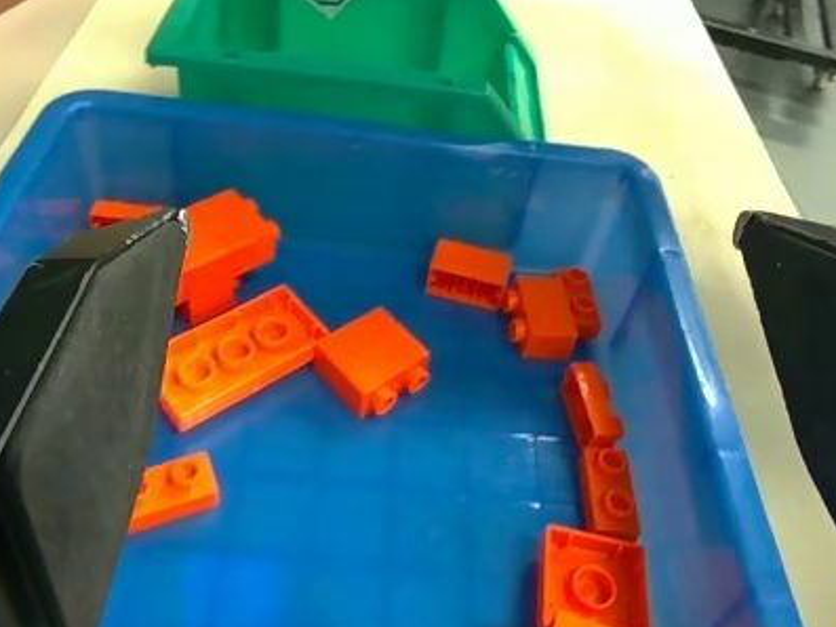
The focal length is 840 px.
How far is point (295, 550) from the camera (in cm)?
24.3
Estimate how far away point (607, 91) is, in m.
0.48
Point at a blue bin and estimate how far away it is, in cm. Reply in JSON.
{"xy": [363, 537], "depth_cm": 24.8}
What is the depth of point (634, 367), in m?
0.28
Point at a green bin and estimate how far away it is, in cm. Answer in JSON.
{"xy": [274, 26], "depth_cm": 42.4}
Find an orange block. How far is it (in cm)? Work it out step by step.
Pixel: (371, 362)
Endpoints: (335, 388), (412, 337)
Size in pixels = sqrt((412 - 335)^2 + (388 - 337)^2) = 92 px
True size ≈ 3.2 cm
Distance = focal length * true size / size in pixels = 840 * 3.2 / 92 = 29.2 cm
